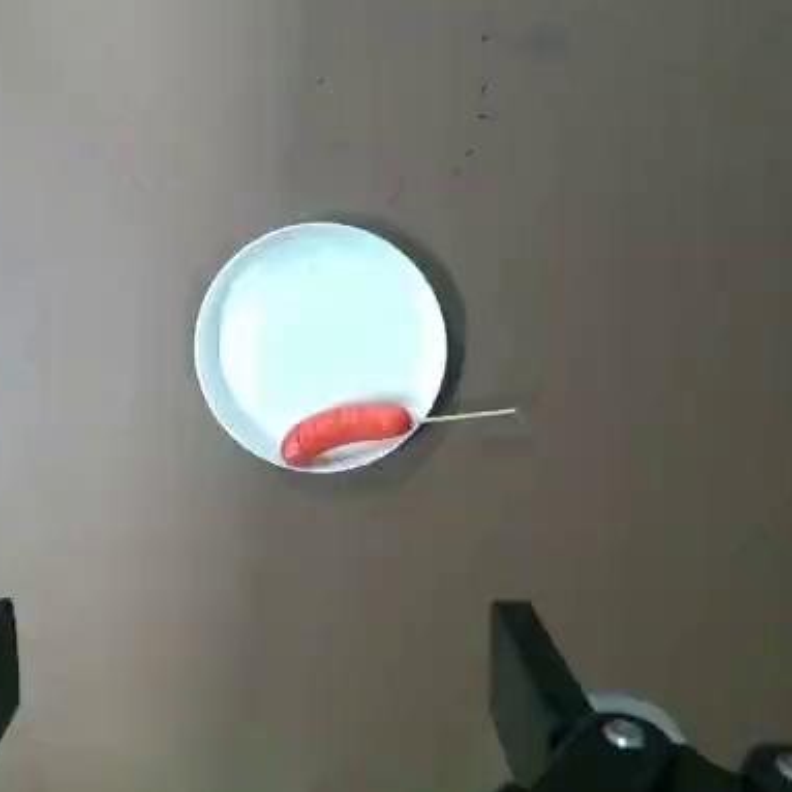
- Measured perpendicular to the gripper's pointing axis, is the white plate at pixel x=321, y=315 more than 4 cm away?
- No
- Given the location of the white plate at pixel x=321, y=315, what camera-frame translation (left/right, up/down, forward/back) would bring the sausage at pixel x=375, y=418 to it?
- 3.8 cm to the left, 7.5 cm up and 1.8 cm forward
